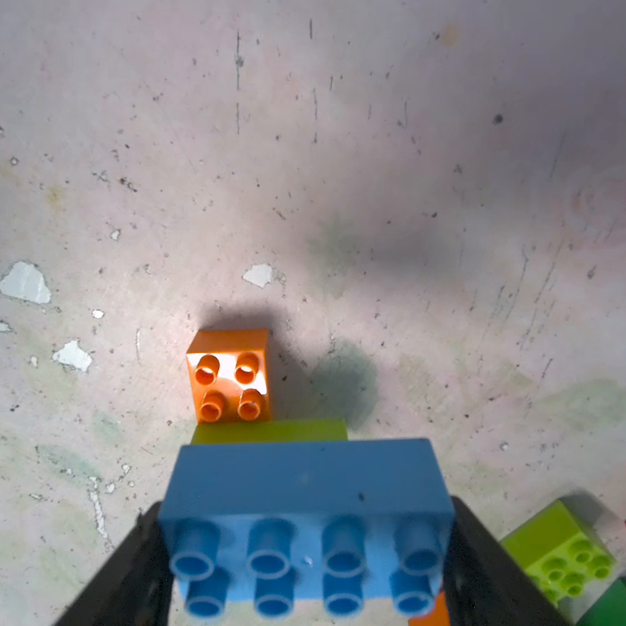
Using pixel coordinates with the origin at the top-left corner, does the lime brick @ 556,548 have a smaller x value than the blue brick @ 288,522?
A: no B: yes

A

Starting your eye at the lime brick @ 556,548 in the image and moving it to the orange brick @ 228,355, does your gaze move right or left?
A: right B: left

B

Scanning the photo bottom row first and moving up, which gets encountered earlier, the lime brick @ 556,548 or the orange brick @ 228,355?
A: the lime brick B: the orange brick

A

